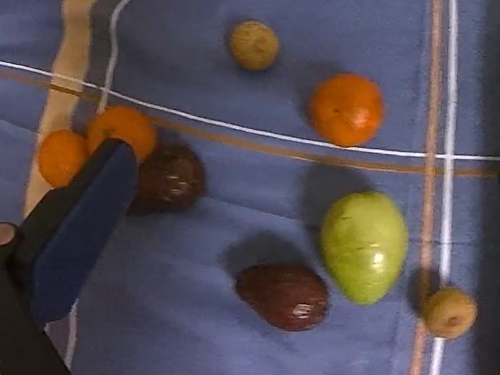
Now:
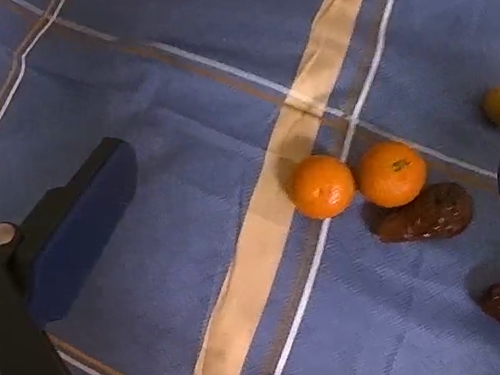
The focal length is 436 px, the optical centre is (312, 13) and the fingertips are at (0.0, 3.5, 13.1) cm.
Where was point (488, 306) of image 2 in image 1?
[243, 292]
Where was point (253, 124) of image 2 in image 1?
[30, 110]
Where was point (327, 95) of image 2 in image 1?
[84, 70]
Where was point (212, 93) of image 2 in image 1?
[4, 89]
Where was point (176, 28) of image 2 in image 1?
out of view
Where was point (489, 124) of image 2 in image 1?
[241, 68]
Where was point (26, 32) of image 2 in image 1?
out of view
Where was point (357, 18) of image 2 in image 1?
out of view
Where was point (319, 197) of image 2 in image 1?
[56, 168]
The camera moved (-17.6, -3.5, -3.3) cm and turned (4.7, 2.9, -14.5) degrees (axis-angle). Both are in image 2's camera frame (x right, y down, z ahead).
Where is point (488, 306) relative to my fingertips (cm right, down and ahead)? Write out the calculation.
In image 1: (243, 292)
Lens distortion: too large to triangulate
Depth by eye ≈ 19.2 cm
Right of the camera ≈ 10.0 cm
Down from the camera ≈ 16.7 cm
From the fingertips = (right, down, depth) - fingertips = (10.0, 16.7, 19.2) - (0.0, 3.5, 13.1) = (10.0, 13.2, 6.1) cm
Between the fingers? no
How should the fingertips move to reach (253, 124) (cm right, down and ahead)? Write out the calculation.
In image 1: (30, 110)
Lens distortion: too large to triangulate
Depth by eye ≈ 25.9 cm
Right of the camera ≈ -3.6 cm
Down from the camera ≈ 6.8 cm
From the fingertips = (right, down, depth) - fingertips = (-3.6, 6.8, 25.9) - (0.0, 3.5, 13.1) = (-3.6, 3.3, 12.8) cm
Between the fingers? no
